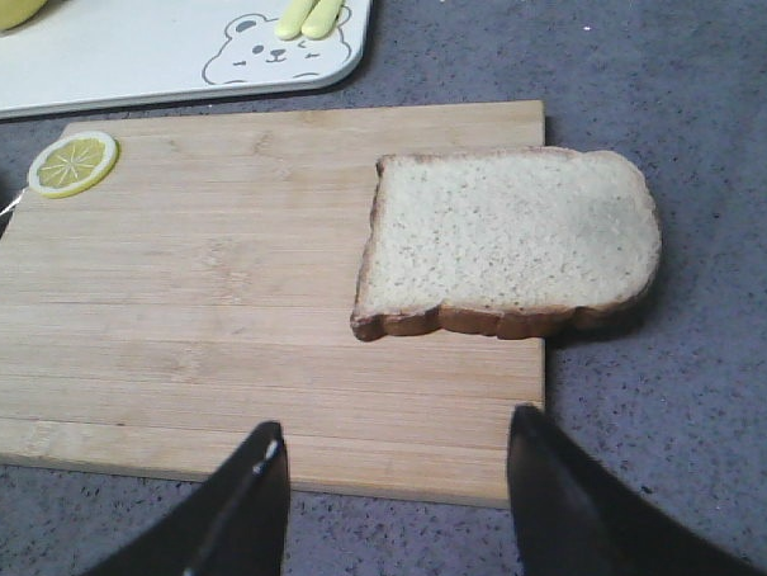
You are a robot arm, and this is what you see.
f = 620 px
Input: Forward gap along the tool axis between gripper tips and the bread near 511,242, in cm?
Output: 18.2 centimetres
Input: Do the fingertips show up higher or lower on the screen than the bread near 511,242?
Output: lower
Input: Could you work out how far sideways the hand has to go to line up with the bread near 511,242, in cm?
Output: 5.2 centimetres to the right
